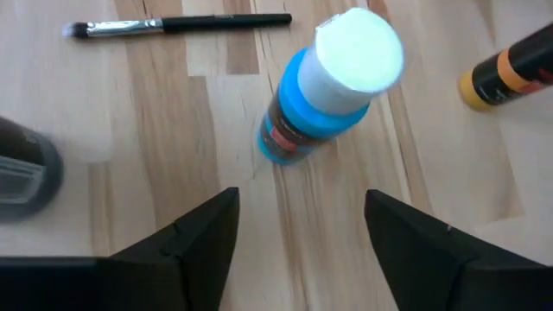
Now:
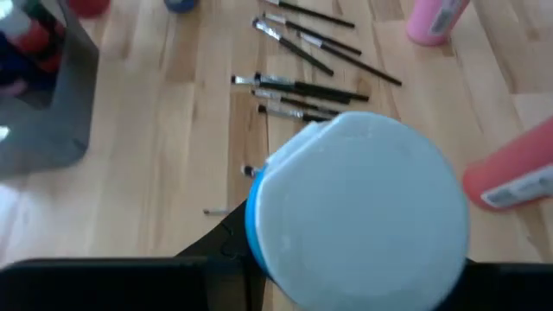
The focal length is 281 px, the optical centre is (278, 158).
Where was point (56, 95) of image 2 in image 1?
out of view
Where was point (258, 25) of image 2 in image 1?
out of view
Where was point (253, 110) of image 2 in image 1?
out of view
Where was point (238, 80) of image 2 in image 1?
out of view
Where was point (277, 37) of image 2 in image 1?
out of view
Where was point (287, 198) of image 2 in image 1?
moved
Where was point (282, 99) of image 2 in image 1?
out of view
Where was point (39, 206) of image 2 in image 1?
out of view
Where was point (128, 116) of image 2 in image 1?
out of view
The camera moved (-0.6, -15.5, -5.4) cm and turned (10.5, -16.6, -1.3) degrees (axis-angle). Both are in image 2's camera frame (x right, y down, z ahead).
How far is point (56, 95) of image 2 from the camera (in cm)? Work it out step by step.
Match in image 1: out of view, so can't triangulate
Estimated depth ~ 27.4 cm
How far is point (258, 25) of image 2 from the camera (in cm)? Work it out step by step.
Match in image 1: out of view, so can't triangulate
Estimated depth ~ 36.8 cm
